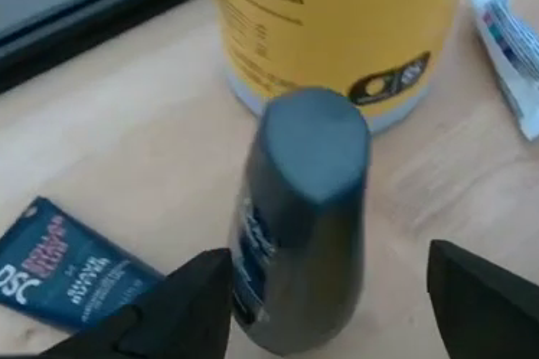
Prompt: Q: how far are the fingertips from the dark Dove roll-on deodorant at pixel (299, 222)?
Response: 1.5 cm

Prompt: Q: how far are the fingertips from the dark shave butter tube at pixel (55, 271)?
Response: 11.5 cm

